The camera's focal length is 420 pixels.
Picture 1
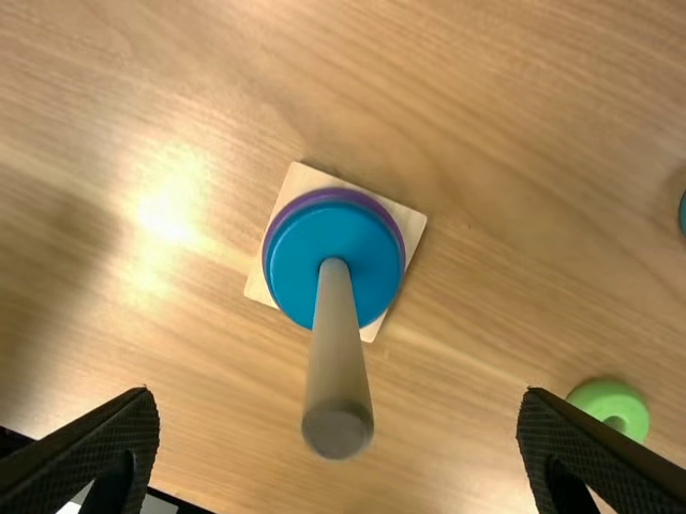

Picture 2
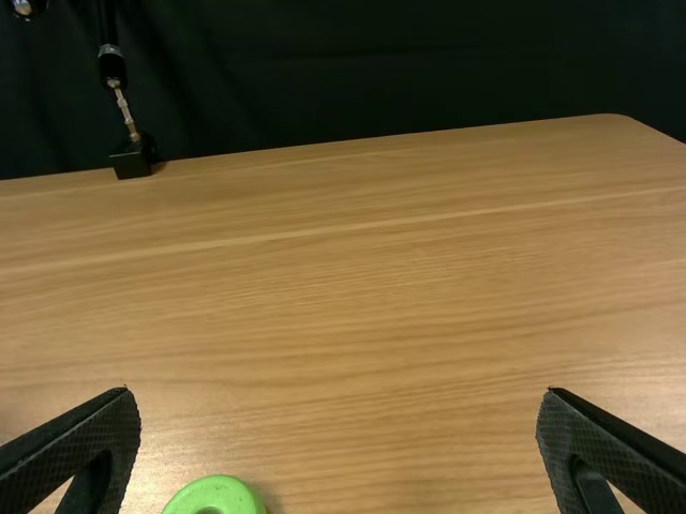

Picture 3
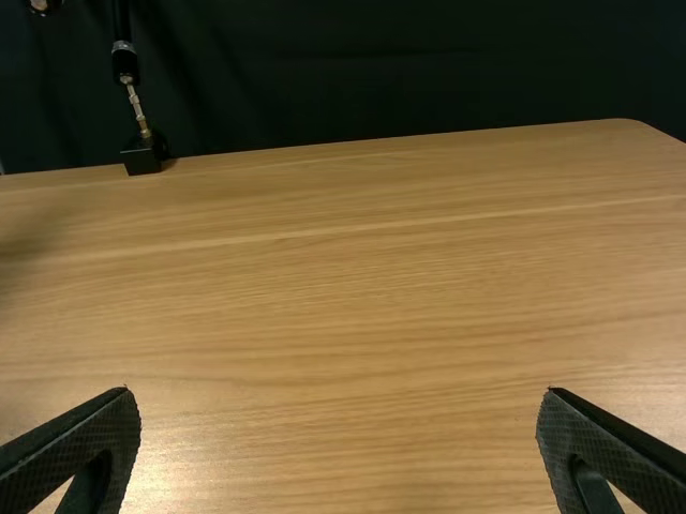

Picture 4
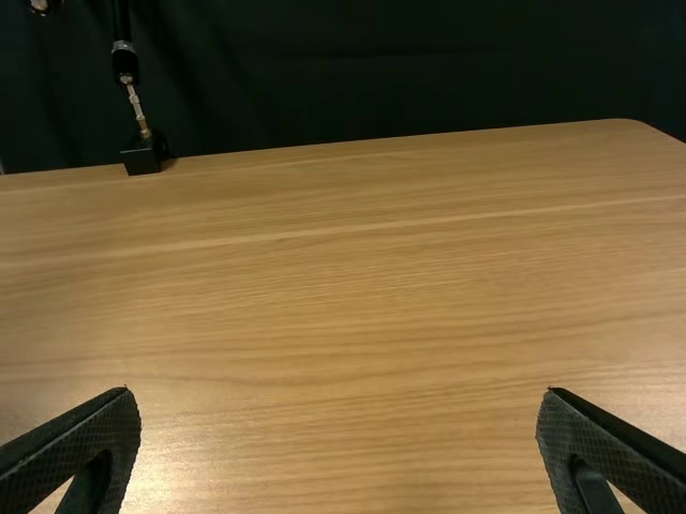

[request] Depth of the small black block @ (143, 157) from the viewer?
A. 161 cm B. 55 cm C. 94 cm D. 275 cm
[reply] B
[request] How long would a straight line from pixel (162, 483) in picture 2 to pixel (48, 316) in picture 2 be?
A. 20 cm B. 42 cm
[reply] A
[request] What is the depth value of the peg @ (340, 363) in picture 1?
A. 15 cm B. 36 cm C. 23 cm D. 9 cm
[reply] D
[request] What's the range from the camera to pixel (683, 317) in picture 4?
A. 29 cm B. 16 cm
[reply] A
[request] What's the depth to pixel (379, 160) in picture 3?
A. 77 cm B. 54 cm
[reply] B
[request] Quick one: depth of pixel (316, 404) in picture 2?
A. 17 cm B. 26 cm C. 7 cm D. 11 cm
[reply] B
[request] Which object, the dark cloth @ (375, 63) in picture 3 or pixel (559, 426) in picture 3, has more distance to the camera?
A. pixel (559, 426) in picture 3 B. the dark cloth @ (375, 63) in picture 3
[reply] B
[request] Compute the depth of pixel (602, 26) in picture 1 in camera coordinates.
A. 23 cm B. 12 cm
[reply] A
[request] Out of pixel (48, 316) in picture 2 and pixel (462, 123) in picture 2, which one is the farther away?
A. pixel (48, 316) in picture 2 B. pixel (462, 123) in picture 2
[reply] B
